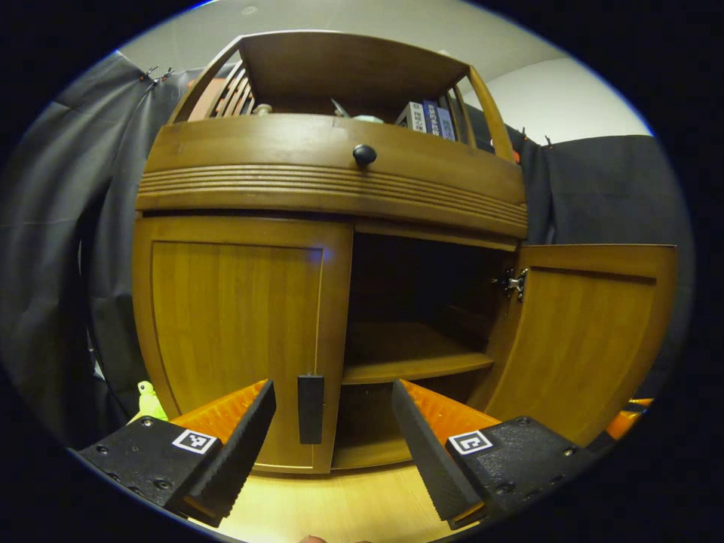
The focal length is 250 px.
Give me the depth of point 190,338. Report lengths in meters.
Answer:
Its depth is about 0.226 m.
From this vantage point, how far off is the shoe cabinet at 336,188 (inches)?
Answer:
Its depth is about 9.2 in.
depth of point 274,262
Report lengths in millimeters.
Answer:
Around 246 mm.
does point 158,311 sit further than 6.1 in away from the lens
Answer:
yes
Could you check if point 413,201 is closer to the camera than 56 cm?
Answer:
yes
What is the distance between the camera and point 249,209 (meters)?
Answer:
0.223 m.
